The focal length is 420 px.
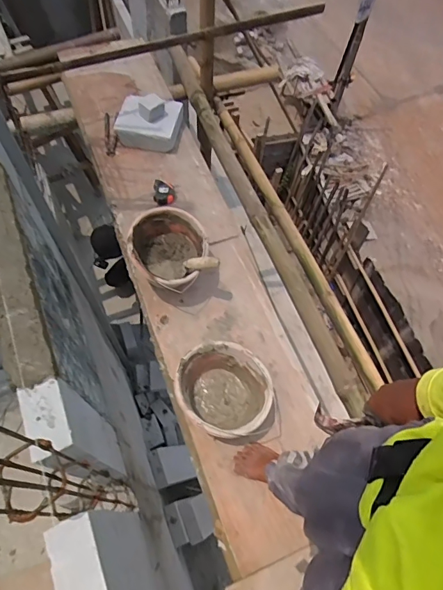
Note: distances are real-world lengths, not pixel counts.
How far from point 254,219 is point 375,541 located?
1341 mm

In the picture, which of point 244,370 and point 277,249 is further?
point 277,249

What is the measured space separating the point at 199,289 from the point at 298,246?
50.6 cm

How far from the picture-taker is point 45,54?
2001 millimetres

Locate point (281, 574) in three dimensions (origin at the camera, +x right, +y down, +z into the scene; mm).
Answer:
(148, 693, 1051)

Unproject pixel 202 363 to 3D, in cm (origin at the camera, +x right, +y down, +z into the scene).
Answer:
(-5.3, 19.2, 118.4)

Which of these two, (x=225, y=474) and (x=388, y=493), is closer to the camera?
(x=388, y=493)

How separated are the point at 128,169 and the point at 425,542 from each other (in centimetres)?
156.2

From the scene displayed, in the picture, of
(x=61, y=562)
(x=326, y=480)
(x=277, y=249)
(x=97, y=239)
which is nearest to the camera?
(x=326, y=480)

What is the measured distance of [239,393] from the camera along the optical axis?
1223mm

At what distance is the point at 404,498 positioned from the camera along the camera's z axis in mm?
284

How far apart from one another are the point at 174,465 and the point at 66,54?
222.2 cm

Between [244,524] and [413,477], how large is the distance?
92.1 cm

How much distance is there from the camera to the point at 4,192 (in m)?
1.03

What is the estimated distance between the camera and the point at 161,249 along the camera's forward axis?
54.44 inches

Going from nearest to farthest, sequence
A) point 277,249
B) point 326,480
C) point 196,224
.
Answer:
point 326,480 → point 196,224 → point 277,249

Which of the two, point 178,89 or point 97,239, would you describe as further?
point 97,239

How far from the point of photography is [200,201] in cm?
155.0

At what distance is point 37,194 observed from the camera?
4.759 ft

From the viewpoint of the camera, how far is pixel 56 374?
818 millimetres

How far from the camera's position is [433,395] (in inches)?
18.23

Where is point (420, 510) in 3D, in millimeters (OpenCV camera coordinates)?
(129, 141, 277)

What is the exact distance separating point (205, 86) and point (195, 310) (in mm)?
1167
